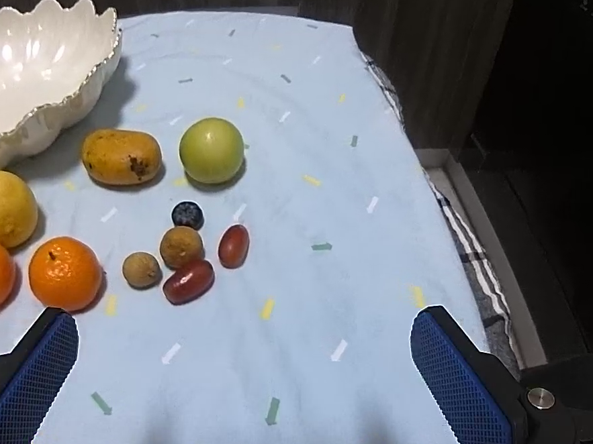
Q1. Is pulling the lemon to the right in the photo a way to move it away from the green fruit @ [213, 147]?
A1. No

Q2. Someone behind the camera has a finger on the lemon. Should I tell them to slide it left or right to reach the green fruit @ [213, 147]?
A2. Right

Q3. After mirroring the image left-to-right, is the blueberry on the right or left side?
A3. Right

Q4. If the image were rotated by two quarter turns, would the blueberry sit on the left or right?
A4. Right

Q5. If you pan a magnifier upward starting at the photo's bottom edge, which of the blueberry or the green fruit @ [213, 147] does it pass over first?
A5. The blueberry

